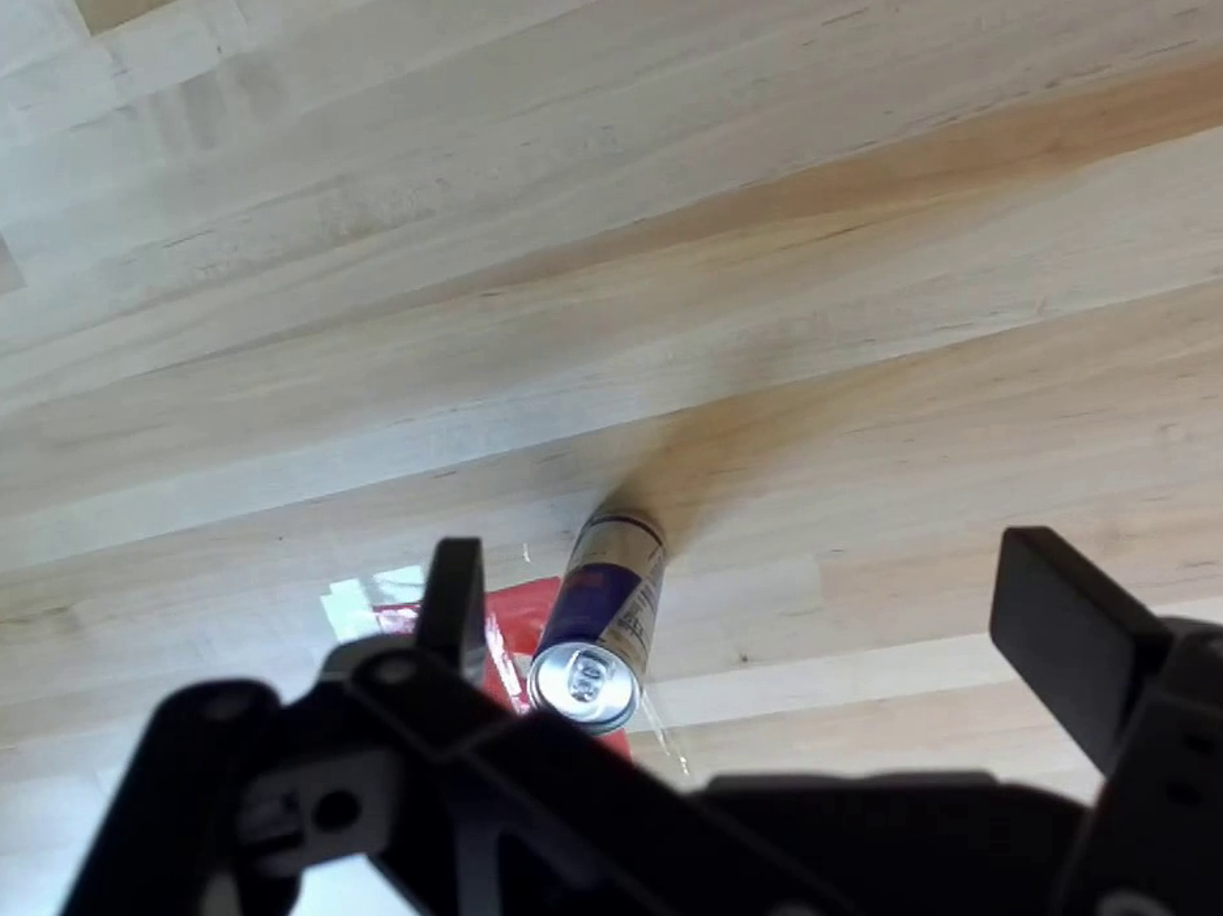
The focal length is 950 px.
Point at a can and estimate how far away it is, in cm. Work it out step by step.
Location: (603, 617)
Endpoints: (556, 598), (651, 634)
Size in pixels = sqrt((651 - 556)**2 + (634 - 598)**2) = 102 px
Physical size ~ 4.9 cm
Distance = focal length * physical size / size in pixels = 950 * 4.9 / 102 = 45.6 cm
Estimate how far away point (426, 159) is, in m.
0.482
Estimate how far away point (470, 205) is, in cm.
48.7
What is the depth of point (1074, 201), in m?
0.432
